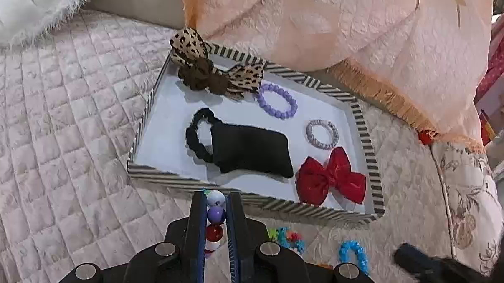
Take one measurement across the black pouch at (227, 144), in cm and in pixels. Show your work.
True span ≈ 13.3 cm
Endpoints: (186, 131), (291, 166)
Span in pixels = √((291 − 186)² + (166 − 131)²) = 111 px
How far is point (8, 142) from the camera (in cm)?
23.6
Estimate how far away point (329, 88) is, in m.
0.409
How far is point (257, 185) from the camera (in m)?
0.297
